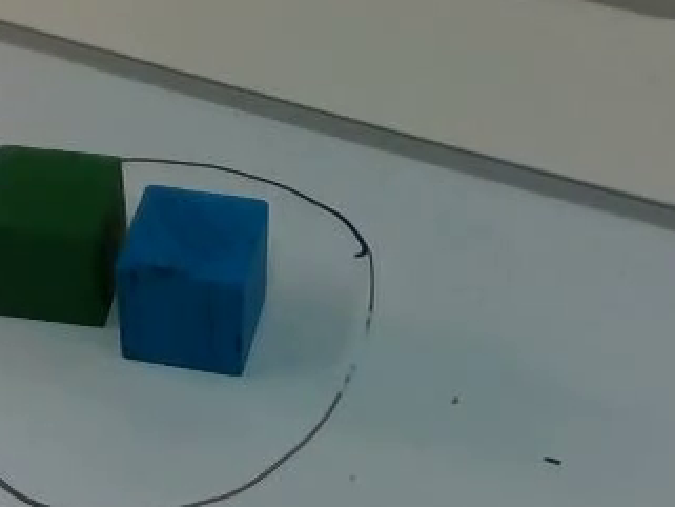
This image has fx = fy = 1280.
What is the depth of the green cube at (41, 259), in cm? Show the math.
Actual span: about 6.6 cm
Edge pixels: (34, 319), (54, 152)
Apparent span = sqrt((54 - 34)^2 + (319 - 152)^2) = 168 px
Depth = focal length * actual span / apparent span = 1280 * 6.6 / 168 = 50.3 cm
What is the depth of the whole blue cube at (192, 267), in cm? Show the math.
Actual span: about 6.7 cm
Edge pixels: (178, 365), (203, 192)
Apparent span = sqrt((203 - 178)^2 + (365 - 192)^2) = 175 px
Depth = focal length * actual span / apparent span = 1280 * 6.7 / 175 = 49.0 cm
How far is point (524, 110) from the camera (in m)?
0.638
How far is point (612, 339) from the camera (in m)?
0.525
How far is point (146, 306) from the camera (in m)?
0.479
